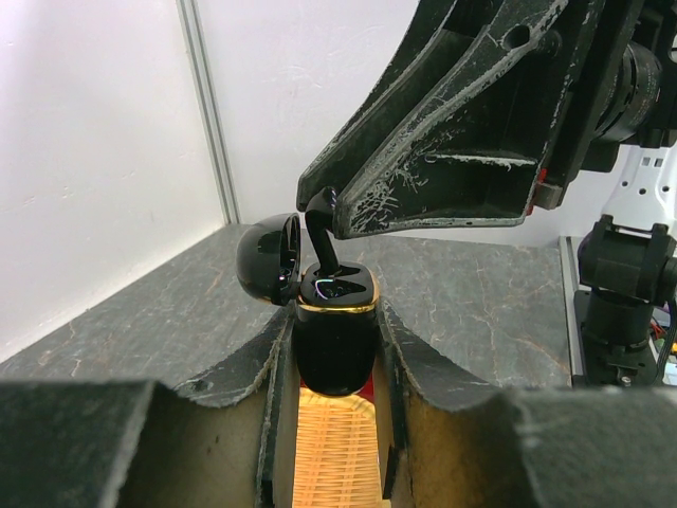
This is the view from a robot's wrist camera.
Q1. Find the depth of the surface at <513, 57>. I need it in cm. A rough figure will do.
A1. 13

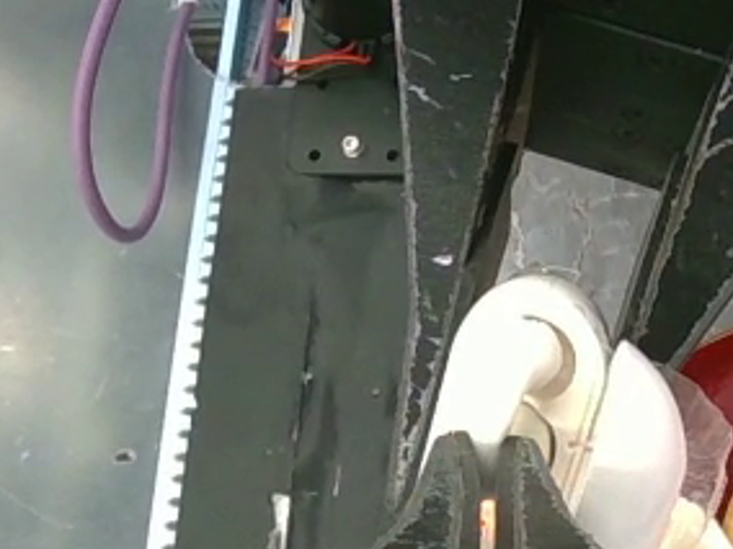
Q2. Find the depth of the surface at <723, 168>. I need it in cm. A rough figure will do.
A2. 14

